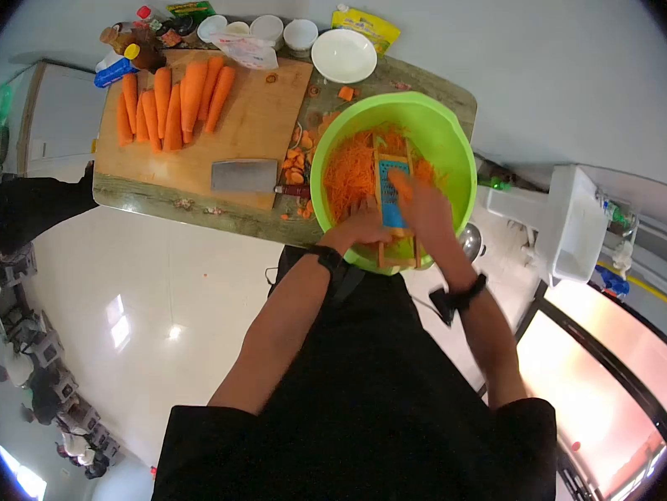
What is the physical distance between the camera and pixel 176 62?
18.80 inches

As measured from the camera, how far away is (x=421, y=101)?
1.481ft

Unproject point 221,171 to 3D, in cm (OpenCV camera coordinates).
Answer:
(-29.4, -20.8, 60.7)

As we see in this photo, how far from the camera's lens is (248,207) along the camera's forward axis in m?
0.66

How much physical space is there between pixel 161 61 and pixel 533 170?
1.79 m

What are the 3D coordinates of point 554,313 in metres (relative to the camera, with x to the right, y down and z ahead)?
(1.945, 0.564, 1.568)

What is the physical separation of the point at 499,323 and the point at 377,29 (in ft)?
2.12

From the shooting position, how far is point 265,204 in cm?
65.4

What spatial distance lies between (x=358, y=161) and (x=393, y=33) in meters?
0.33

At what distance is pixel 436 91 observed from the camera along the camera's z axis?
0.60m

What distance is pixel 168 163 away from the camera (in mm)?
580

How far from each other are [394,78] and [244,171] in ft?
1.61

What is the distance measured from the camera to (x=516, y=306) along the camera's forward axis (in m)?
2.02

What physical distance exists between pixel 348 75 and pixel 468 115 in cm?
39.2

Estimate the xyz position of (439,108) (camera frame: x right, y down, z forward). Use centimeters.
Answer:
(23.0, -30.5, 45.8)

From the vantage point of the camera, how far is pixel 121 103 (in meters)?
0.47

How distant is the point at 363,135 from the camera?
23.87 inches

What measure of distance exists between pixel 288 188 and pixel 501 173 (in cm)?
147.4
